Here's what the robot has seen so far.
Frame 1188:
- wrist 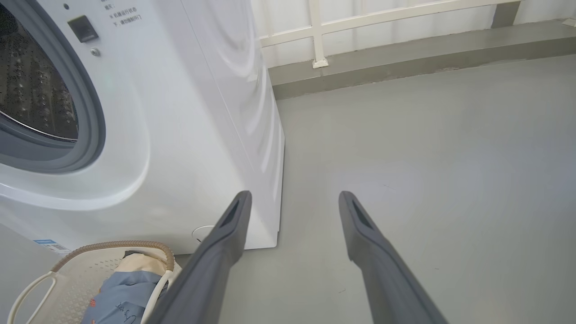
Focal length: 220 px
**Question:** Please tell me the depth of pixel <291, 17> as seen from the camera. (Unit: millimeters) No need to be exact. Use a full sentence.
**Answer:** Along the camera's viewing axis, pixel <291, 17> is 869 millimetres out.

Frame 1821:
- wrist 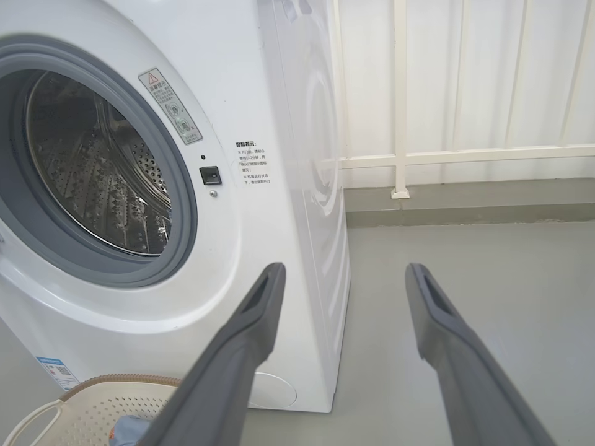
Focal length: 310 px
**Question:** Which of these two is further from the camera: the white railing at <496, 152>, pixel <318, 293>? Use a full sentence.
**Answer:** Between the white railing at <496, 152> and pixel <318, 293>, the one lying at greater depth is the white railing at <496, 152>.

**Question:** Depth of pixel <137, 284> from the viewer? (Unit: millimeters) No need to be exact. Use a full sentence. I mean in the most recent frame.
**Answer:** The photo places pixel <137, 284> at a depth of 486 millimetres.

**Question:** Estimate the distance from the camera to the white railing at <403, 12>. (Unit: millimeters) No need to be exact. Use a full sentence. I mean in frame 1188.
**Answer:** The distance between the camera and the white railing at <403, 12> comes out to 833 millimetres.

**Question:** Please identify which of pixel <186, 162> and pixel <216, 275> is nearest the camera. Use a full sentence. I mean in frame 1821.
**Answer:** Depth-wise, of pixel <186, 162> and pixel <216, 275>, the nearer is pixel <186, 162>.

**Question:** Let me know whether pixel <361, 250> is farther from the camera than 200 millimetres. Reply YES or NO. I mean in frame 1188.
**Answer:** NO

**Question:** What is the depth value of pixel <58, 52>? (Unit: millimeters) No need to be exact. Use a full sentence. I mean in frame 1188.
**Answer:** The camera is separated from pixel <58, 52> by 220 millimetres.

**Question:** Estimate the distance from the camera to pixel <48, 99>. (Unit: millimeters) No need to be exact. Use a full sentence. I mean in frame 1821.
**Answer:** Looking through the camera, pixel <48, 99> is about 527 millimetres away.

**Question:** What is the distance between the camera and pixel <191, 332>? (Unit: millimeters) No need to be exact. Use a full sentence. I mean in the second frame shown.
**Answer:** Relative to the camera, pixel <191, 332> sits at a depth of 482 millimetres.

